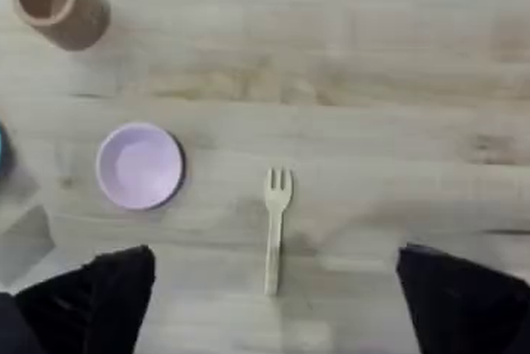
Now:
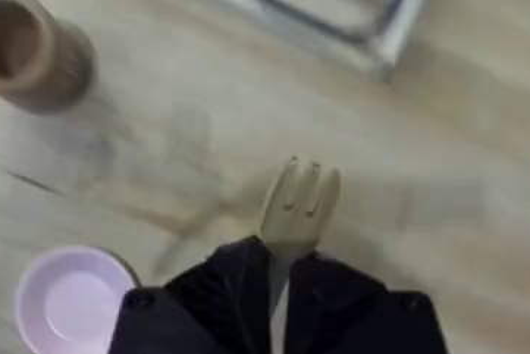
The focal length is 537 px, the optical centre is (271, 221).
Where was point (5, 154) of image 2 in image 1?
[64, 82]
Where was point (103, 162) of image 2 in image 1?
[129, 65]
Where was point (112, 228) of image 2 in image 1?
[148, 108]
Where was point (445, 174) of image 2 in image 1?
out of view
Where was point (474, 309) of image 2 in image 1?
[430, 83]
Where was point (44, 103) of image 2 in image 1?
[78, 33]
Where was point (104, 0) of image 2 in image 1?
out of view
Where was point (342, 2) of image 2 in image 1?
out of view
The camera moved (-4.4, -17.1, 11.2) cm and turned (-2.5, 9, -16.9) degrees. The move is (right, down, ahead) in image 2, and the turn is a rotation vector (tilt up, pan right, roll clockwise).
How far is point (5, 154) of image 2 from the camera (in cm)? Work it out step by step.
Same point in image 1: (64, 82)
Lens distortion: small
With the camera's turn undone = (64, 82) rotated by (2.5, -9, 16.9) degrees = (16, -26)
Shift in y = -26 - 154 = -180 px
Pixels from centre = -26 - 221 = -247 px
Depth = (focal length · move down - pixels from centre · move ahead) / shift = (537 · (-17.1) - (-247) · 11.2) / (-180) = (-9182.7 - (-2766.4)) / (-180) = -6416.3 / (-180) = 35.6 cm
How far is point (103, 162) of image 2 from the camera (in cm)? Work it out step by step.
Same point in image 1: (129, 65)
Lens distortion: small
With the camera's turn undone = (129, 65) rotated by (2.5, -9, 16.9) degrees = (92, -19)
Shift in y = -19 - 162 = -181 px
Pixels from centre = -19 - 221 = -240 px
Depth = (focal length · move down - pixels from centre · move ahead) / shift = (537 · (-17.1) - (-240) · 11.2) / (-181) = (-9182.7 - (-2688)) / (-181) = -6494.7 / (-181) = 35.9 cm
